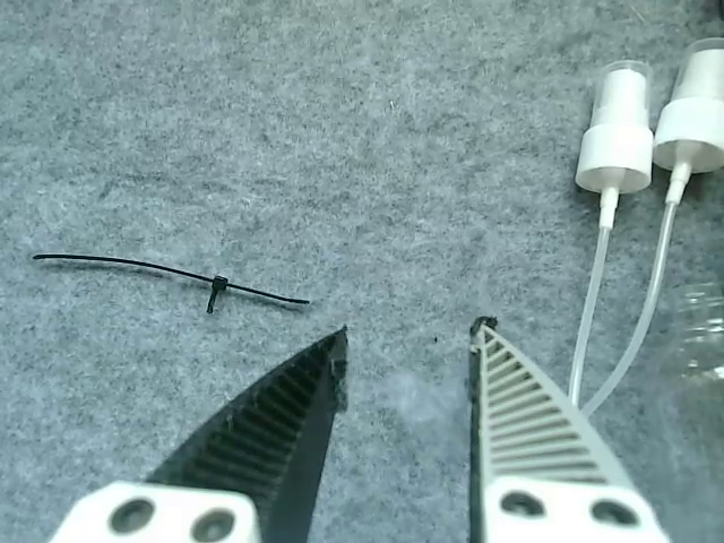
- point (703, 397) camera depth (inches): 6.7
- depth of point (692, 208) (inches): 7.1
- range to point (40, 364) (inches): 7.8
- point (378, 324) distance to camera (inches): 7.3
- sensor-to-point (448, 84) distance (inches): 7.7
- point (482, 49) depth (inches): 7.7
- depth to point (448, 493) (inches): 6.9
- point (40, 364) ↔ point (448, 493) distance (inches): 6.3
